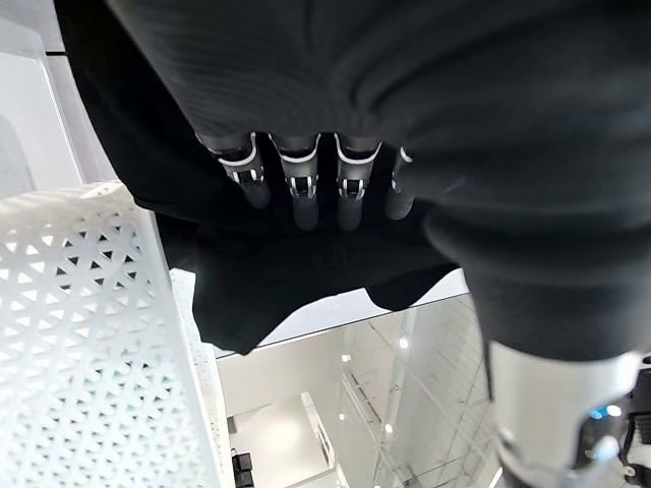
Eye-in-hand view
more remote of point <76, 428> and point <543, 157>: Point <76, 428>
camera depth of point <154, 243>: 21 cm
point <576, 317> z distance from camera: 7 cm
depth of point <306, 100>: 7 cm
